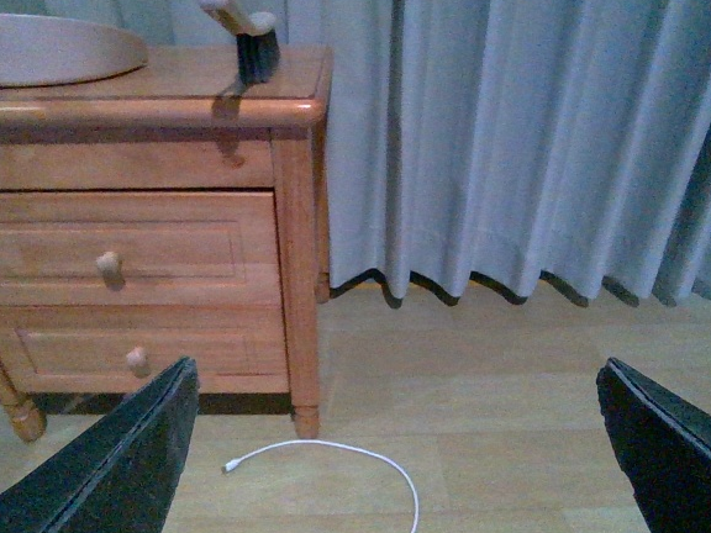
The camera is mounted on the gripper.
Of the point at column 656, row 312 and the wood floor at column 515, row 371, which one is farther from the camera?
The point at column 656, row 312.
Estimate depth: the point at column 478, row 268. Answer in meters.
1.006 m.
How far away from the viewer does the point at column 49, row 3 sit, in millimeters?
706 mm.
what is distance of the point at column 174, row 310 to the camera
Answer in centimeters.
56.8 cm.
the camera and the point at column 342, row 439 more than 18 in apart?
Yep.
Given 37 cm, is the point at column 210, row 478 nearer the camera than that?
Nope.
